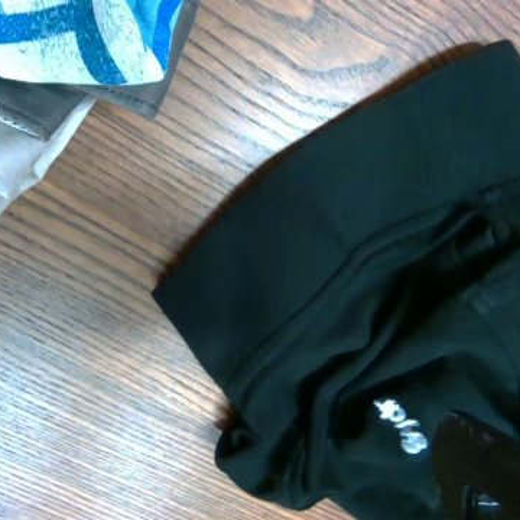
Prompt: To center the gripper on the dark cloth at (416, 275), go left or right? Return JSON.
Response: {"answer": "right"}

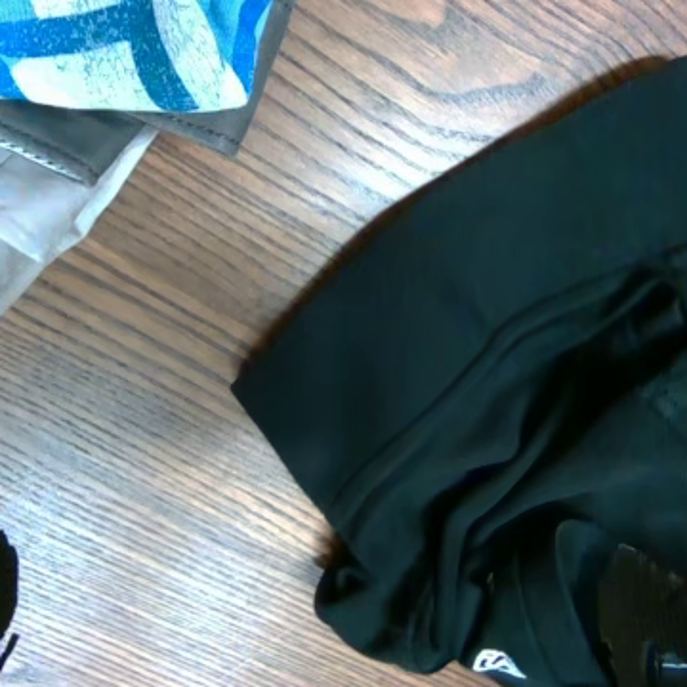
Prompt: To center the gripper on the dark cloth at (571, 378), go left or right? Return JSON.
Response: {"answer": "right"}

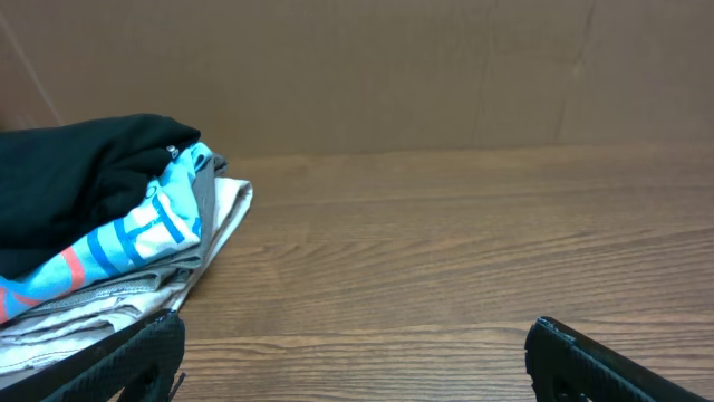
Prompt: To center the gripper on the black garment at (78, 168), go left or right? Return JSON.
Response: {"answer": "left"}

